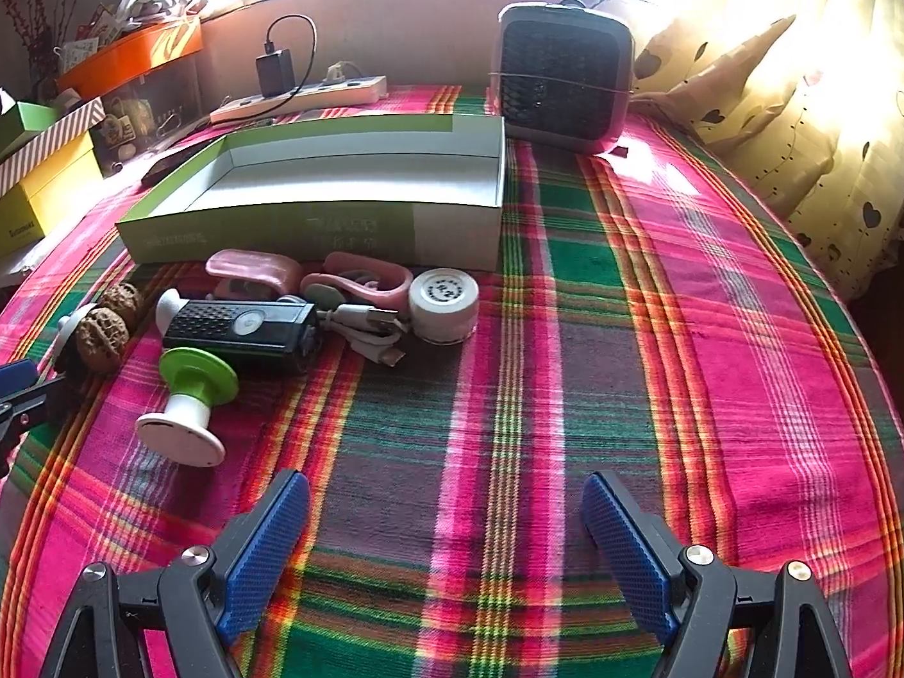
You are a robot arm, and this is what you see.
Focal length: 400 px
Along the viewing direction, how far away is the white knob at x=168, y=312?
The white knob at x=168, y=312 lies at roughly 5.7 inches from the camera.

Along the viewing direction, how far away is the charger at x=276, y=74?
The charger at x=276, y=74 lies at roughly 15.2 inches from the camera.

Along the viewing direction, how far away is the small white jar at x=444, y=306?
The small white jar at x=444, y=306 lies at roughly 5.6 inches from the camera.

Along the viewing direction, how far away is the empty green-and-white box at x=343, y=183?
The empty green-and-white box at x=343, y=183 lies at roughly 9.6 inches from the camera.

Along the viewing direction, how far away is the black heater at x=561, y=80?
The black heater at x=561, y=80 lies at roughly 9.3 inches from the camera.

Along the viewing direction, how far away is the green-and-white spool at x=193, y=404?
The green-and-white spool at x=193, y=404 lies at roughly 4.4 inches from the camera.

